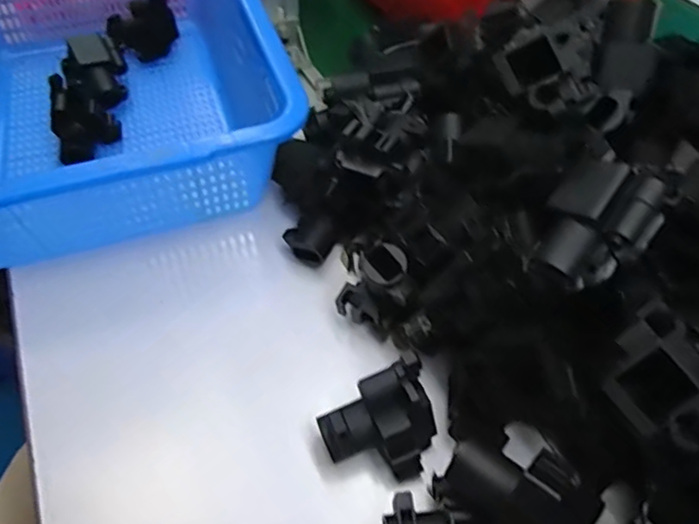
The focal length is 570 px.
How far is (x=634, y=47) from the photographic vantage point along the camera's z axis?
0.42m

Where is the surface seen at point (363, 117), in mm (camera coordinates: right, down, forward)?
(11, -116, 450)

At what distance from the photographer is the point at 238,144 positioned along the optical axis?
0.38m

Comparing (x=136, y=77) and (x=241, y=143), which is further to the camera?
(x=136, y=77)

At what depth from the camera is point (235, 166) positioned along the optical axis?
0.42m

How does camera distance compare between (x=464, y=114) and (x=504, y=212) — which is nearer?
(x=504, y=212)

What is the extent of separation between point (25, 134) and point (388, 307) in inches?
16.64

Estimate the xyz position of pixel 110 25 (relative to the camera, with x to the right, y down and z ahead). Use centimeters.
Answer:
(-26.1, -25.8, 59.6)

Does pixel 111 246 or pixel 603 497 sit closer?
pixel 603 497

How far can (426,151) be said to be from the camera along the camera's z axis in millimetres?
421

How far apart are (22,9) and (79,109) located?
210mm

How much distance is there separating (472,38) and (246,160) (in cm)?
19.5

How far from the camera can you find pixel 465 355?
331 millimetres

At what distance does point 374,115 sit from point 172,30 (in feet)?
1.04

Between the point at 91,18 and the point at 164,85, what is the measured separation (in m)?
0.15

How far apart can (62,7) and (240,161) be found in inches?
15.20

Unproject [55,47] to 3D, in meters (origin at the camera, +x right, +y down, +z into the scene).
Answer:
(-0.346, -0.252, 0.642)

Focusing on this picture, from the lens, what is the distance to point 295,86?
40.1 cm

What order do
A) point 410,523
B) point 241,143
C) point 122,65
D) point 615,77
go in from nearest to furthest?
point 410,523, point 241,143, point 615,77, point 122,65

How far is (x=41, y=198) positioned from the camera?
1.195ft

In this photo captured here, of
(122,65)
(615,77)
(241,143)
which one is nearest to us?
(241,143)

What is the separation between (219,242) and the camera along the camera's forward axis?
481 mm

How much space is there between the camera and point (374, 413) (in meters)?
0.35
